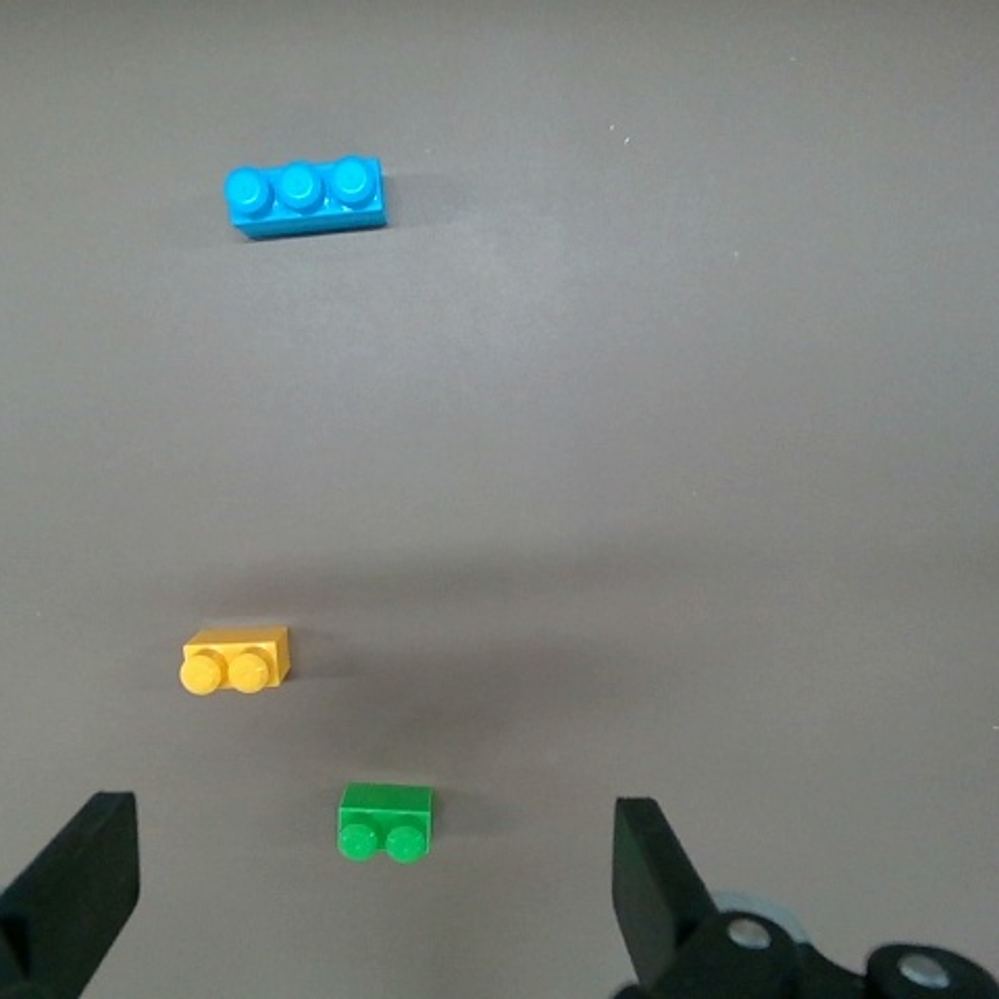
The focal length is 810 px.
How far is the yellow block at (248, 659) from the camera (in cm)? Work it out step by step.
Physical size: about 6.7 cm
Edge pixels: (183, 663), (287, 658)
Size in the image = sqrt((287 - 183)^2 + (663 - 658)^2) = 104 px
Depth = focal length * physical size / size in the image = 810 * 6.7 / 104 = 52.2 cm
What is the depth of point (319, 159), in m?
0.53
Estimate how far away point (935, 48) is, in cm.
50.8
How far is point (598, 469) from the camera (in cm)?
54.9
